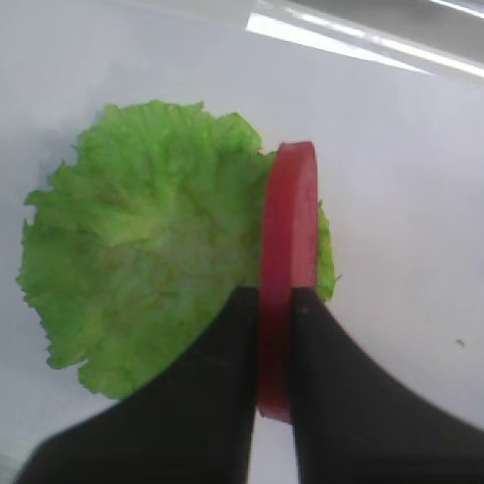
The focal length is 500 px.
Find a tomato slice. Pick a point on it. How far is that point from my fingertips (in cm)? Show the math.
Where the fingertips would meet: at (274, 325), depth ≈ 12.2 cm
Tomato slice: at (288, 249), depth ≈ 11.2 cm
Ahead = object depth - fingertip depth = 11.2 - 12.2 = -1.0 cm
Right of the fingertips ≈ 0.3 cm
Down from the fingertips ≈ -1.9 cm
Straight-line distance = sqrt(ahead^2 + right^2 + down^2) = sqrt((-1.0)^2 + 0.3^2 + (-1.9)^2) = 2.2 cm
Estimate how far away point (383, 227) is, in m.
0.204
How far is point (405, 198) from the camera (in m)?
0.202
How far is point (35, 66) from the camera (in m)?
0.208
